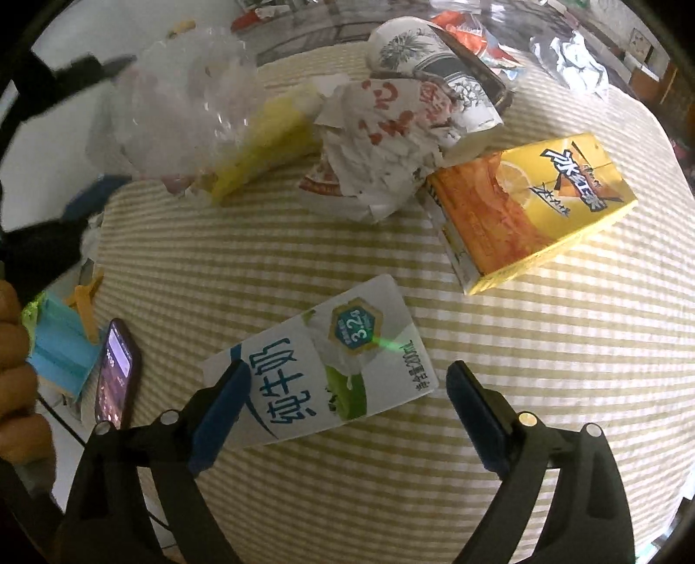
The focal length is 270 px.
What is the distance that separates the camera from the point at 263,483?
13.3 cm

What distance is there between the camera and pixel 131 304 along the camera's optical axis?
0.202 metres

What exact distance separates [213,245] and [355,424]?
158 mm

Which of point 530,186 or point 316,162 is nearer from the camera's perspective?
point 530,186

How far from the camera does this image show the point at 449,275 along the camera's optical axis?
0.439 ft

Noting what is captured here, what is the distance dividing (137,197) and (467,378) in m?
0.382

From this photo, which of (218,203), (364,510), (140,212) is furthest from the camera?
(140,212)

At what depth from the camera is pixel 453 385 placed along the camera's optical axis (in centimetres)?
9.7

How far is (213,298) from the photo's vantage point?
171 mm

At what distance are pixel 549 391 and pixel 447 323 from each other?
0.072 m

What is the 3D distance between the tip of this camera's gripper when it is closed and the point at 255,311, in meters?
0.071

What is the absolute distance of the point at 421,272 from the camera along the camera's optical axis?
13.8cm

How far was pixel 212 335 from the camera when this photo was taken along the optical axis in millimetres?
165

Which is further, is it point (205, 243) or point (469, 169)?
point (205, 243)

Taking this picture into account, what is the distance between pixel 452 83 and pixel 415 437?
0.181 meters

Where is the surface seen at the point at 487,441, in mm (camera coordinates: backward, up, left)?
(-68, -48, -45)

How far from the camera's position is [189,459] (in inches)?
2.07

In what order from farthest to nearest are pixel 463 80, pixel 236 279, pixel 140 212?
pixel 140 212 > pixel 236 279 > pixel 463 80

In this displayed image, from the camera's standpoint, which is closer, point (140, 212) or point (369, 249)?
point (369, 249)

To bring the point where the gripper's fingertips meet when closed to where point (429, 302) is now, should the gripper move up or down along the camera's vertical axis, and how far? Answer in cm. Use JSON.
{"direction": "up", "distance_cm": 3.1}

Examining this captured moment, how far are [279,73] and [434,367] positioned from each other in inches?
13.02

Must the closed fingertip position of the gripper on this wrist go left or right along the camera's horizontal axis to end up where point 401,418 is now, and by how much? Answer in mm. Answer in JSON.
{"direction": "right", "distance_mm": 26}

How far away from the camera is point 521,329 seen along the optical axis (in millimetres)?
117

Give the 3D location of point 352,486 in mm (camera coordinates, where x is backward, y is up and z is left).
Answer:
(-121, -109, -2)

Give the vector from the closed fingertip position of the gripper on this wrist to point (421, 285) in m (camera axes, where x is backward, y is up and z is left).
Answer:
(-0.007, 0.040, -0.037)

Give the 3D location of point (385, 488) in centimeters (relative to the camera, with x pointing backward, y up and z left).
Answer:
(-11.7, -10.8, -2.0)

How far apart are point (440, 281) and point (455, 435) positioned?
8.2 centimetres
